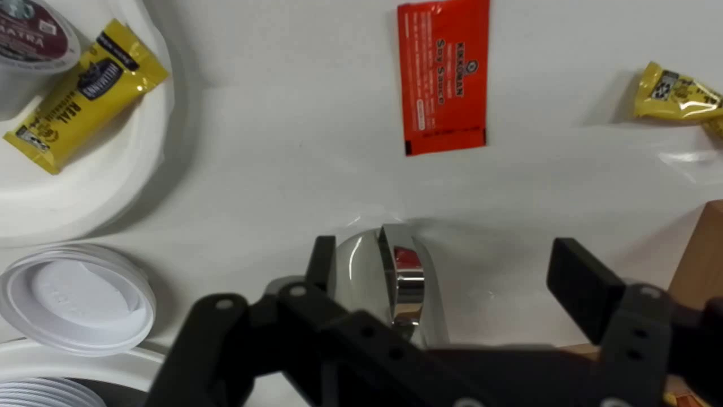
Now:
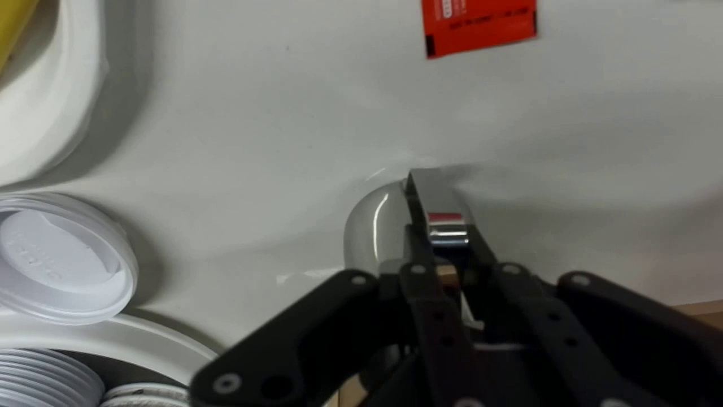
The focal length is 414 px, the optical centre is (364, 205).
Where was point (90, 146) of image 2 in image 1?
[130, 209]
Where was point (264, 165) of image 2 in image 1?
[272, 227]
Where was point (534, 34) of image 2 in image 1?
[484, 143]
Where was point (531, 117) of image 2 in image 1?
[481, 199]
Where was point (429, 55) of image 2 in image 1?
[407, 154]
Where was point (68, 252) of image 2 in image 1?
[95, 293]
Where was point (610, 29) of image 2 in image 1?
[537, 142]
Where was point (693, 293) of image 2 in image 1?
hidden
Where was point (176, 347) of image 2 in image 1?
hidden
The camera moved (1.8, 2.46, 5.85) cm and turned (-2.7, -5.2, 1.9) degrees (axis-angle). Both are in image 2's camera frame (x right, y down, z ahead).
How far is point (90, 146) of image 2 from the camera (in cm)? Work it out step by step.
In image 1: (130, 209)
Lens distortion: small
With the camera's turn undone = (130, 209) rotated by (2.7, 5.2, -1.9) degrees = (177, 197)
Shift in x = 177 - 90 = 87 px
Pixels from centre = 177 - 364 = -187 px
Depth = (focal length · move right - pixels from centre · move ahead) / shift = (414 · 1.8 - (-187) · 5.85) / 87 = (745.2 - (-1093.95)) / 87 = 1839.15 / 87 = 21.1 cm
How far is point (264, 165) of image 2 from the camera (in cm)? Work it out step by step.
In image 1: (272, 227)
Lens distortion: small
With the camera's turn undone = (272, 227) rotated by (2.7, 5.2, -1.9) degrees = (311, 210)
Shift in x = 311 - 264 = 47 px
Pixels from centre = 311 - 364 = -53 px
Depth = (focal length · move right - pixels from centre · move ahead) / shift = (414 · 1.8 - (-53) · 5.85) / 47 = (745.2 - (-310.05)) / 47 = 1055.25 / 47 = 22.5 cm
